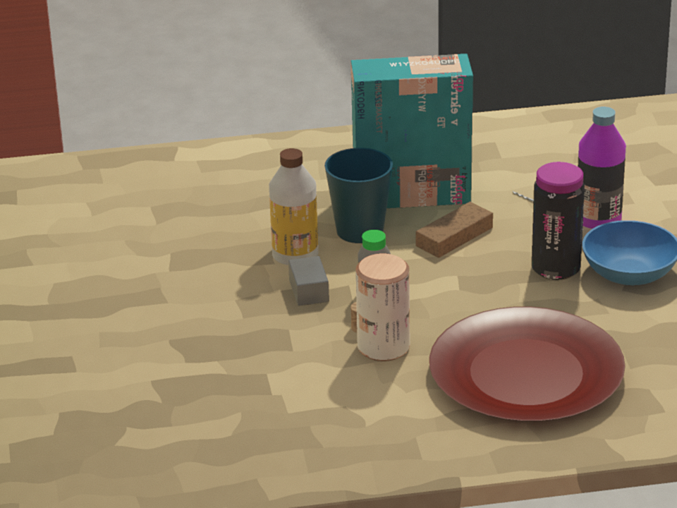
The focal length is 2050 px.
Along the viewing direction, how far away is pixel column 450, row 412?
I'd estimate 246 cm.
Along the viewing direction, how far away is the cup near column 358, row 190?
I'd estimate 273 cm.
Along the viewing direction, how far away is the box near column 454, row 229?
I'd estimate 276 cm.
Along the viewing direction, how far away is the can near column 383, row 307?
I'd estimate 250 cm.
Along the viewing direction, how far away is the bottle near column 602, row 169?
I'd estimate 275 cm.
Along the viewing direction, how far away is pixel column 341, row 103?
I'd estimate 486 cm.
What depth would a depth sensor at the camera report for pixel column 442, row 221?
It's roughly 278 cm from the lens.
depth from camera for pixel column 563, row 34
The camera is 428 cm from pixel column 563, row 34.
